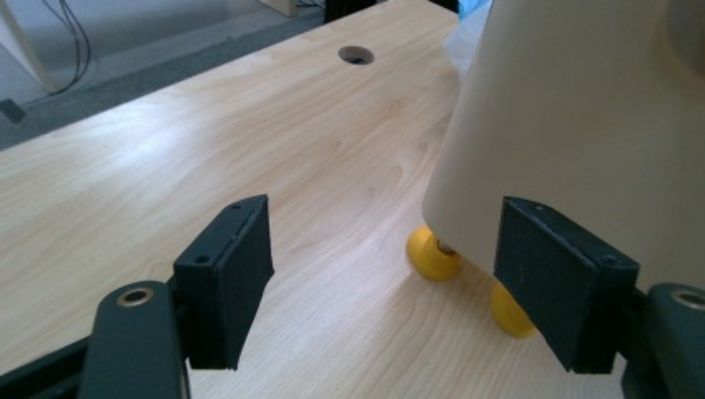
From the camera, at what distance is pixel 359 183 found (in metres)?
0.336

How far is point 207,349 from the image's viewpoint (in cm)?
7.2

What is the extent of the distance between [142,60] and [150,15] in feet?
1.321

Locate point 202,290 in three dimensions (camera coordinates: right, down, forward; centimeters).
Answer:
(-2.9, 1.7, 6.8)

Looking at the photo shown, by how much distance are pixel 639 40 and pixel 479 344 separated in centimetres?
21.2

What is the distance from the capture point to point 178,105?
0.373m

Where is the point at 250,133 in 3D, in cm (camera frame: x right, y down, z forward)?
(-10.2, -6.6, 36.0)

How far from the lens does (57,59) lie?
1.449 m

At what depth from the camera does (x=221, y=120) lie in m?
0.367

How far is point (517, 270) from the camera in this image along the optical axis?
0.298 feet

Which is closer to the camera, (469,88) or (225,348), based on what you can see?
(225,348)

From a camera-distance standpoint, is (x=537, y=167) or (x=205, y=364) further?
(x=537, y=167)

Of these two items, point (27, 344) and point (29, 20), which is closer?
point (27, 344)

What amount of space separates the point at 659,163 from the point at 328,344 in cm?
20.1

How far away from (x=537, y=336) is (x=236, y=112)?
1.119 feet

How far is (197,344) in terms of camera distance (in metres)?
0.071

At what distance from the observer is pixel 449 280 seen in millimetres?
283

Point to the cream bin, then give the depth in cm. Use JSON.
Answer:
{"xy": [582, 125], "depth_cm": 12.7}
